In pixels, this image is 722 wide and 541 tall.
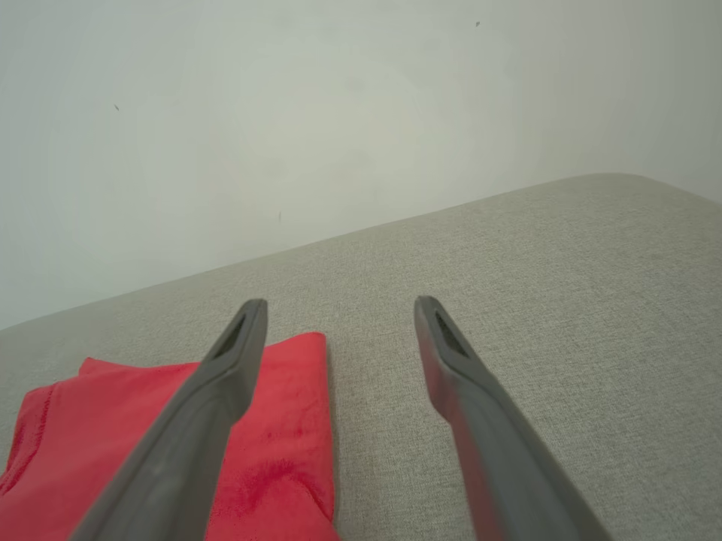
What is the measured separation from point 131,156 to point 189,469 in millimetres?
699

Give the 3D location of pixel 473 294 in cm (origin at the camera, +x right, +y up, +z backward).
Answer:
(8.8, -1.8, -28.5)

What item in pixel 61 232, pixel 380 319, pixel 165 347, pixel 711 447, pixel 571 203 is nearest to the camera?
pixel 711 447

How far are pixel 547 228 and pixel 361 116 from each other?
36.3 cm

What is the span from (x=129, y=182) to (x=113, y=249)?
0.14 metres

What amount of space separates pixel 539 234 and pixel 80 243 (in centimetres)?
77.3

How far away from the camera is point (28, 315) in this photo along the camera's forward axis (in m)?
0.74

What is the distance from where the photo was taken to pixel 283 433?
19.1 centimetres

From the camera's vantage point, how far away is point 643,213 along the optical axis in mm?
345

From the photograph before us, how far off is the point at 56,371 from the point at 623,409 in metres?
0.46

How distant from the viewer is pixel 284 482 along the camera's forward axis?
0.18 metres

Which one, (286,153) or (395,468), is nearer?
(395,468)

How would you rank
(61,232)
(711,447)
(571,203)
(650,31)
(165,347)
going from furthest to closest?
(61,232)
(650,31)
(571,203)
(165,347)
(711,447)

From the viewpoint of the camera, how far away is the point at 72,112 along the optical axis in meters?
0.59

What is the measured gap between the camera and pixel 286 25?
54.8cm

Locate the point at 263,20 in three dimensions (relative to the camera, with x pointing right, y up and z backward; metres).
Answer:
(-0.140, 0.360, -0.545)

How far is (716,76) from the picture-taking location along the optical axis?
57.3cm

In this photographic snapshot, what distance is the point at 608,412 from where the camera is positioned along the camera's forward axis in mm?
181

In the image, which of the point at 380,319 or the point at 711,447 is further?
the point at 380,319

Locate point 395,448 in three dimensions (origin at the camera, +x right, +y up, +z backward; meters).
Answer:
(0.019, -0.097, -0.193)

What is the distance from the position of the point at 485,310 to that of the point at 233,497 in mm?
199

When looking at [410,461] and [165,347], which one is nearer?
[410,461]

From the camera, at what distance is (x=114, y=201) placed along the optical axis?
2.127 ft
